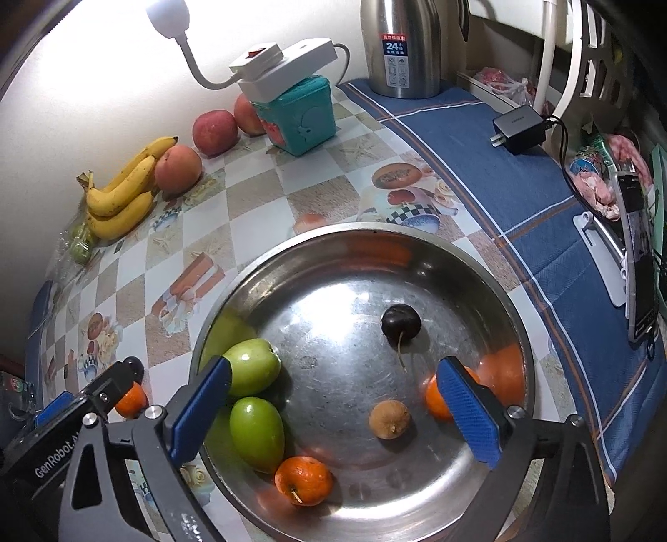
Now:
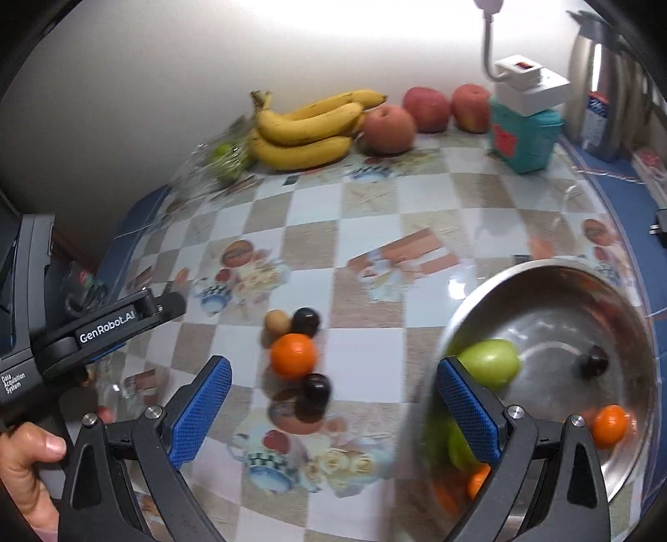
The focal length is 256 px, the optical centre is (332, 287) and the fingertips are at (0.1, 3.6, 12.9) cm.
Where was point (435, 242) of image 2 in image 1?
[206, 264]
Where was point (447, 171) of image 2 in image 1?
[223, 189]
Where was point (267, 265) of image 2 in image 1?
[110, 330]
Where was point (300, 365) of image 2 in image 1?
[132, 407]
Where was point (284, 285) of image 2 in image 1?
[121, 343]
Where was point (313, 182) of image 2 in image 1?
[131, 243]
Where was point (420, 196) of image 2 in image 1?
[198, 225]
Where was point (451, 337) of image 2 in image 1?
[198, 353]
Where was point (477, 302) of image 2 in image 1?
[217, 313]
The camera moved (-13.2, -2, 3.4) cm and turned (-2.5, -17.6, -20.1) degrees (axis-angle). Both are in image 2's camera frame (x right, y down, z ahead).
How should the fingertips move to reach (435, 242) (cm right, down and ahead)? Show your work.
Match in image 1: (206, 264)
Lens distortion: too large to triangulate
Depth by eye ≈ 22.7 cm
Right of the camera ≈ 9.8 cm
Down from the camera ≈ -4.2 cm
Offset = (right, down, depth) - fingertips = (9.8, -4.2, 22.7) - (0.1, 3.6, 12.9) = (9.7, -7.8, 9.8) cm
Between the fingers? no
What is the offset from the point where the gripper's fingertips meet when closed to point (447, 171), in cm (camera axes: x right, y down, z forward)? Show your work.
Match in image 1: (223, 189)
Lens distortion: too large to triangulate
Depth by eye ≈ 26.4 cm
Right of the camera ≈ 13.9 cm
Down from the camera ≈ -14.0 cm
Offset = (right, down, depth) - fingertips = (13.9, -14.0, 26.4) - (0.1, 3.6, 12.9) = (13.8, -17.6, 13.5) cm
Between the fingers? no
